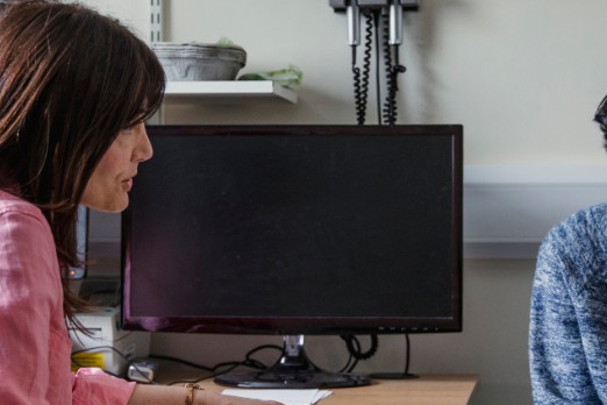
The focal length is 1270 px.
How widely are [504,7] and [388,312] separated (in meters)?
0.63

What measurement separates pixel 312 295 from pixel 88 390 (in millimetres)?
519

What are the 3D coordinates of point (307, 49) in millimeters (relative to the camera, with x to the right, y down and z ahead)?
(9, -288, 2407)

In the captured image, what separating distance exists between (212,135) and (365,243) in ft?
1.05

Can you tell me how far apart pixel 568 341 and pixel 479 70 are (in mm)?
659

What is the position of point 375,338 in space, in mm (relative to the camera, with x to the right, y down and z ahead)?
(133, 252, 2347)

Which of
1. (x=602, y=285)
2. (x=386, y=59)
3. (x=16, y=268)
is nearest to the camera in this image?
(x=16, y=268)

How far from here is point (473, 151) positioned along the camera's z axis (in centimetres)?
235

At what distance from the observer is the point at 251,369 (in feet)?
7.62

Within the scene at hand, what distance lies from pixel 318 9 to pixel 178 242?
0.55 meters

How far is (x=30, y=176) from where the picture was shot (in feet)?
4.50

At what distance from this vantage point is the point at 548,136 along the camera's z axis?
7.62ft

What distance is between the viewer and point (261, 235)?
2152mm

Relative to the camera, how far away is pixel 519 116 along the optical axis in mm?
2330

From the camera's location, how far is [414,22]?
237 cm

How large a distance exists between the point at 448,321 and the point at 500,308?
29cm

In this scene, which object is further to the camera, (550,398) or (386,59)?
(386,59)

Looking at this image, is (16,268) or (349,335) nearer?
(16,268)

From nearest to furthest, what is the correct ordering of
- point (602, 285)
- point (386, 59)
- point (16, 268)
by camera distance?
point (16, 268) < point (602, 285) < point (386, 59)

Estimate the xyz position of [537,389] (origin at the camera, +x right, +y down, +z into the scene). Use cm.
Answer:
(35, 28, 189)

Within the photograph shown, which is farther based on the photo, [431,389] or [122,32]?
[431,389]

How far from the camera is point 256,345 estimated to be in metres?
2.43

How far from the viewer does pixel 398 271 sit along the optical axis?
2.12 metres
